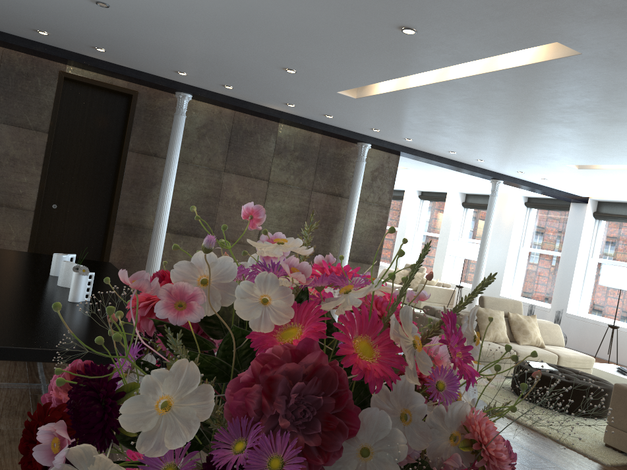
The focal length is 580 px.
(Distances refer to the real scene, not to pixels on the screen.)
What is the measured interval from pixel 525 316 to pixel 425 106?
3553mm

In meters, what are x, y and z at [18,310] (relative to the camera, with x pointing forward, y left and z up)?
(3.14, 1.58, -0.41)

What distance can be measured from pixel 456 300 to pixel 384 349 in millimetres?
14450

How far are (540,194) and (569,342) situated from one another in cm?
298

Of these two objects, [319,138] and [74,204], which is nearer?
[74,204]

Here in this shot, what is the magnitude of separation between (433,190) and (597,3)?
12730 mm

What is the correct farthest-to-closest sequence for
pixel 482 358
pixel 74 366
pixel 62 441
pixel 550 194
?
pixel 550 194 → pixel 482 358 → pixel 74 366 → pixel 62 441

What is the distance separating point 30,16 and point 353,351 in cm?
644

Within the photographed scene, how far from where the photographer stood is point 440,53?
15.2 ft

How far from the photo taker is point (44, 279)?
4217 mm

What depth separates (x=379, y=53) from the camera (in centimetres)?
493

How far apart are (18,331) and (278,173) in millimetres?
6401

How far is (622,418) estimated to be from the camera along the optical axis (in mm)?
5029

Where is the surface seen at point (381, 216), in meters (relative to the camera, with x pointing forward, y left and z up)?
(9.88, -1.15, 0.31)

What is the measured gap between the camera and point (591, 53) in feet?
13.3

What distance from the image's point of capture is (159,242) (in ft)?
25.8

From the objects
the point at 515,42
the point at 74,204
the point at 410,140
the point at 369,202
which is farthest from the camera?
the point at 369,202

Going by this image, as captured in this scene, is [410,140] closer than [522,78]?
No

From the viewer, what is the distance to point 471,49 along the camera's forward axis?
14.5 ft

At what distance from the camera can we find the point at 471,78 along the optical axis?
5.17 m

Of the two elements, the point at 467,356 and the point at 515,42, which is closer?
the point at 467,356

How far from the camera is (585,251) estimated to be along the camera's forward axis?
1175 cm

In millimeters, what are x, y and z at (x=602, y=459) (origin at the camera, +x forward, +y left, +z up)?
(4770, -2366, -1837)
